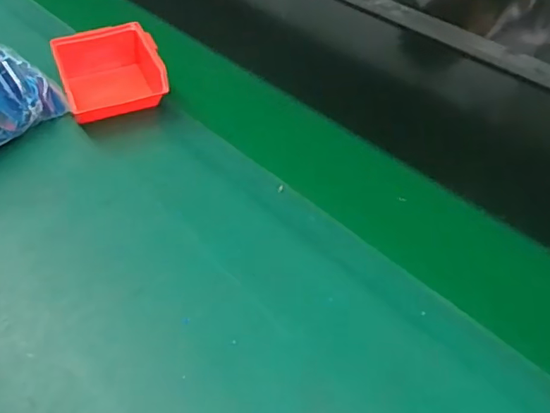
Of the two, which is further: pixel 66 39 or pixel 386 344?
pixel 66 39

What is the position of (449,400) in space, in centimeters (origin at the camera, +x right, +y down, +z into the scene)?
(12.7, 14.6, 48.2)

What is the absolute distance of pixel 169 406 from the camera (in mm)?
435

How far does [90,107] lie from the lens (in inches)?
23.65

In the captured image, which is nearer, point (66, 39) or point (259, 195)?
point (259, 195)

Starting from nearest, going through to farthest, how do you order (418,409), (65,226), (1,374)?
(1,374)
(418,409)
(65,226)

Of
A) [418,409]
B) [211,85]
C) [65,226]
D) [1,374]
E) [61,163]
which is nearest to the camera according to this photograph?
[1,374]

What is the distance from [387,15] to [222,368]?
67.1 centimetres

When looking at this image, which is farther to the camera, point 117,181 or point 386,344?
point 117,181

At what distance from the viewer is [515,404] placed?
492 millimetres

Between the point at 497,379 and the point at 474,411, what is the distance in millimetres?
38

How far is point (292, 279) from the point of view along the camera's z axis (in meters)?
0.521

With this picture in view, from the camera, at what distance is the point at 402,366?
490 millimetres

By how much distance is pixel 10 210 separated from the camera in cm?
53.4

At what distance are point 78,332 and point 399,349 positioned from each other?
0.271 metres

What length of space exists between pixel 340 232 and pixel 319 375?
14.3cm

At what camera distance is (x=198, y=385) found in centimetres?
45.0

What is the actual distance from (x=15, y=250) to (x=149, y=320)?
0.505 feet

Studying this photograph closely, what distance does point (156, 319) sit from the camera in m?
0.477

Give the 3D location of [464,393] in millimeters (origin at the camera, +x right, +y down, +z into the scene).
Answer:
(139, 142, 488)

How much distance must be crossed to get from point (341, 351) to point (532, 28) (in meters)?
1.323

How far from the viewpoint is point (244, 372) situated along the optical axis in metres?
0.462

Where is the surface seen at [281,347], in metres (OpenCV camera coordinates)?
(0.000, 0.116, 0.481)
